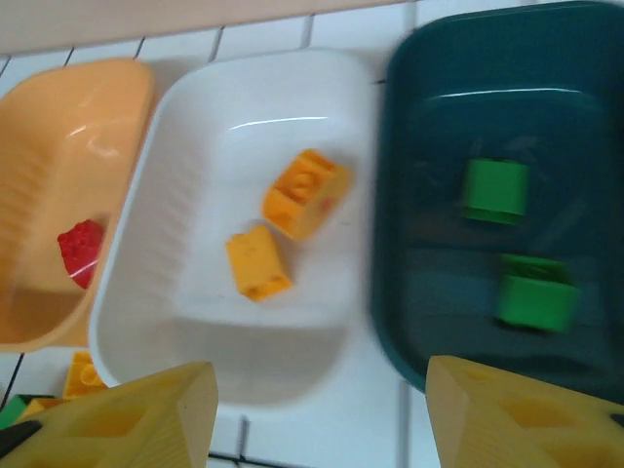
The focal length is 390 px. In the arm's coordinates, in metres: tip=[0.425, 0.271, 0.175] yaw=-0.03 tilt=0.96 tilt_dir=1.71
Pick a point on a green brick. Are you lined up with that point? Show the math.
Green brick: pixel (494, 187)
Spot straight below the gripper: (380, 412)
Offset right in the image ~ 0.089 m
Offset up in the image ~ 0.132 m
Image right, in the arm's axes = (cos(yaw), sin(yaw)) = (cos(-0.03), sin(-0.03)) = (1.000, -0.030)
Image up, in the arm's axes = (-sin(yaw), cos(yaw)) = (0.030, 1.000)
Move = offset right * image right + offset up * image up = 0.089 * (1.000, -0.030) + 0.132 * (0.030, 1.000) = (0.093, 0.129) m
Goal = tip + move = (0.425, 0.271) + (0.093, 0.129) = (0.518, 0.400) m
Length of the move = sqrt(0.093**2 + 0.129**2) = 0.159 m
Lined up (within 0.02 m)? 0.159 >= 0.02, so no
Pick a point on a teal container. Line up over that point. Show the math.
Teal container: pixel (521, 85)
Spot straight below the gripper: (380, 412)
Offset right in the image ~ 0.126 m
Offset up in the image ~ 0.220 m
Image right, in the arm's axes = (cos(yaw), sin(yaw)) = (cos(-0.03), sin(-0.03)) = (1.000, -0.030)
Image up, in the arm's axes = (-sin(yaw), cos(yaw)) = (0.030, 1.000)
Move = offset right * image right + offset up * image up = 0.126 * (1.000, -0.030) + 0.220 * (0.030, 1.000) = (0.133, 0.216) m
Goal = tip + move = (0.425, 0.271) + (0.133, 0.216) = (0.558, 0.487) m
Length of the move = sqrt(0.133**2 + 0.216**2) = 0.254 m
Lined up before the move (within 0.02 m)? 0.254 >= 0.02, so no
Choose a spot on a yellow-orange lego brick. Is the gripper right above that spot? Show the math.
Yellow-orange lego brick: pixel (302, 199)
Spot straight below the gripper: (380, 412)
Offset right in the image ~ -0.037 m
Offset up in the image ~ 0.130 m
Image right, in the arm's axes = (cos(yaw), sin(yaw)) = (cos(-0.03), sin(-0.03)) = (1.000, -0.030)
Image up, in the arm's axes = (-sin(yaw), cos(yaw)) = (0.030, 1.000)
Move = offset right * image right + offset up * image up = -0.037 * (1.000, -0.030) + 0.130 * (0.030, 1.000) = (-0.033, 0.131) m
Goal = tip + move = (0.425, 0.271) + (-0.033, 0.131) = (0.392, 0.402) m
Length of the move = sqrt((-0.033)**2 + 0.131**2) = 0.135 m
Lined up (within 0.02 m)? 0.135 >= 0.02, so no
